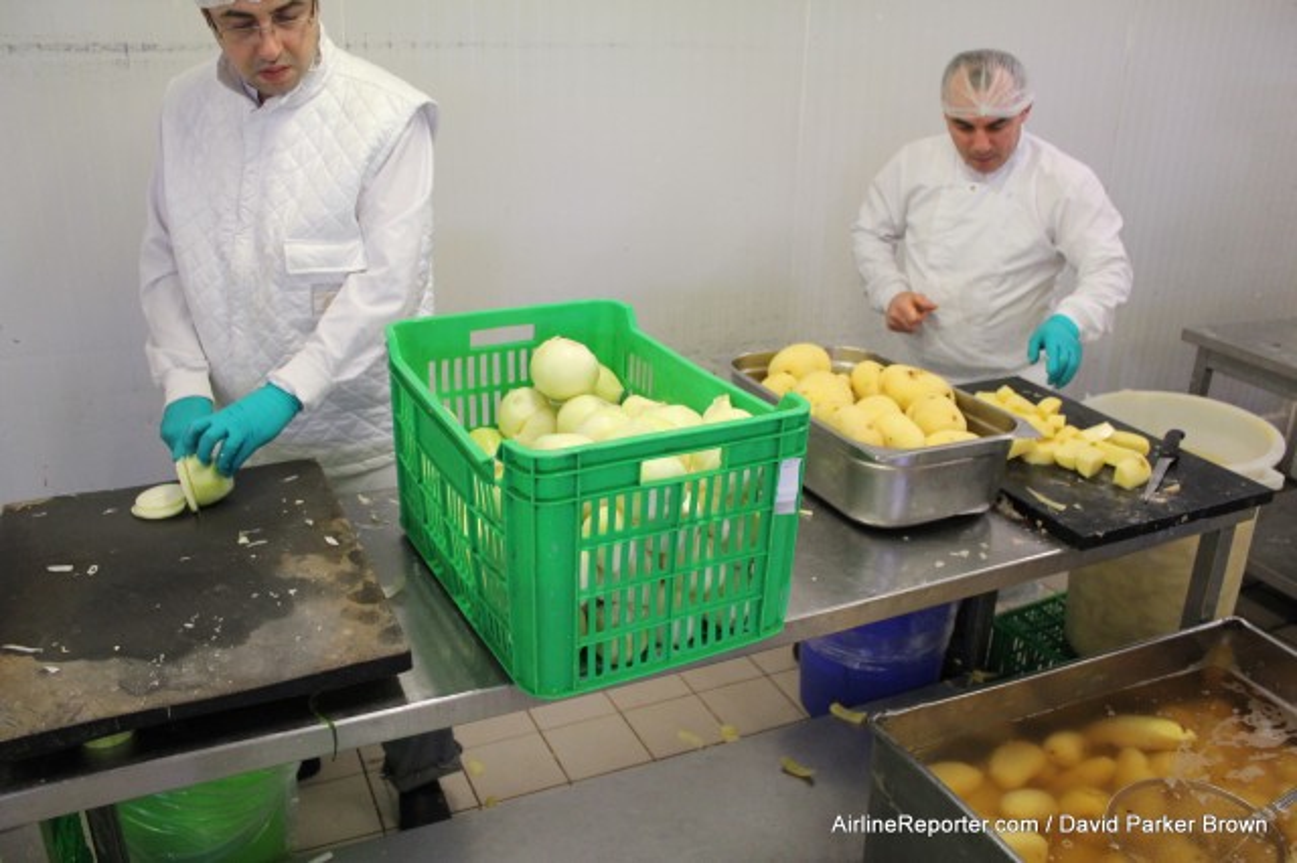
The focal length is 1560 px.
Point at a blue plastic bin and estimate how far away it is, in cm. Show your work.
Position in the image: (874, 659)
Endpoints: (801, 687), (953, 629)
Size in pixels = sqrt((953 - 801)^2 + (687 - 629)^2) = 163 px
True size: about 30.1 cm
Depth = focal length * true size / size in pixels = 1560 * 30.1 / 163 = 288.1 cm
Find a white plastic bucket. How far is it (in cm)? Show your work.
Position in the image: (1168, 566)
Endpoints: (1105, 651), (1225, 404)
Size in pixels = sqrt((1225 - 1105)^2 + (651 - 404)^2) = 275 px
True size: about 53.2 cm
Depth = focal length * true size / size in pixels = 1560 * 53.2 / 275 = 301.8 cm
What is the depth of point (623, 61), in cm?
355.5
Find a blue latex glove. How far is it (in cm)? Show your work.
Position in the image: (242, 428)
Endpoints: (197, 452), (294, 396)
Size in pixels = sqrt((294 - 197)^2 + (452 - 396)^2) = 112 px
True size: about 16.8 cm
Depth = focal length * true size / size in pixels = 1560 * 16.8 / 112 = 234.0 cm
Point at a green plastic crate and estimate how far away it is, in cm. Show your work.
Position in the image: (546, 503)
Endpoints: (392, 385), (781, 616)
Size in pixels = sqrt((781 - 392)^2 + (616 - 385)^2) = 452 px
True size: about 57.6 cm
Depth = focal length * true size / size in pixels = 1560 * 57.6 / 452 = 198.8 cm
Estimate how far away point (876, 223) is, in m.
3.672
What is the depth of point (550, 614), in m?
1.919
